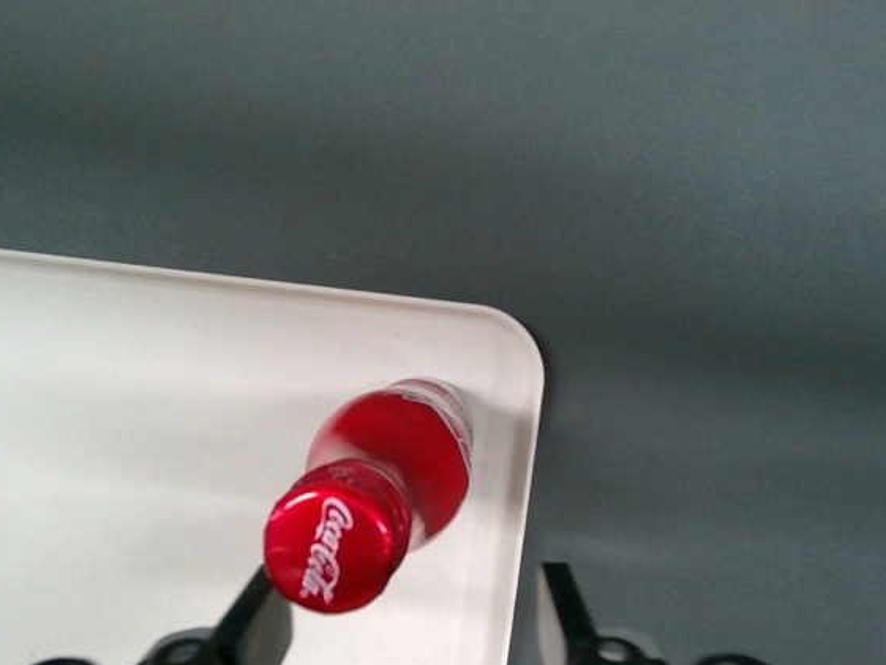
Q: tool tip to the red cap at (x=337, y=529), distance please
(in cm) Leave out the unit.
A: 4.4
Q: Is the fingertip distance to the tray at (x=127, y=411) shorter than 42 cm?
A: yes
Q: sideways offset the bottle at (x=382, y=485) vs gripper
(in cm)
A: left 0.3
